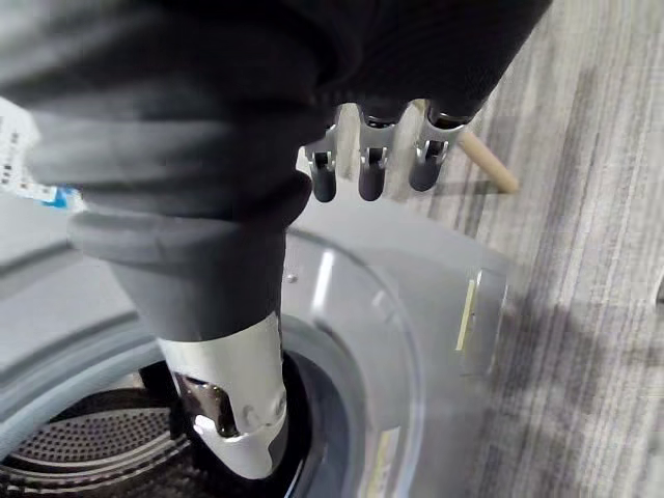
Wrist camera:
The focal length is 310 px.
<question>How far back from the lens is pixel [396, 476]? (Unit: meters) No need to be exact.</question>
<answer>0.34 meters or so.</answer>
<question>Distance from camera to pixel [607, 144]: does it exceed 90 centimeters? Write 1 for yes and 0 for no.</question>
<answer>0</answer>
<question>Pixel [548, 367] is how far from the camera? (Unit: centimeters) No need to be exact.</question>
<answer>Maybe 44 centimeters.</answer>
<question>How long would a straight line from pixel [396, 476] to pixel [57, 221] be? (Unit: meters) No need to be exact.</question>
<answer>Around 0.38 meters, point to point.</answer>
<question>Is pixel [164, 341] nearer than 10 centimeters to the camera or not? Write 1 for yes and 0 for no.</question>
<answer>1</answer>
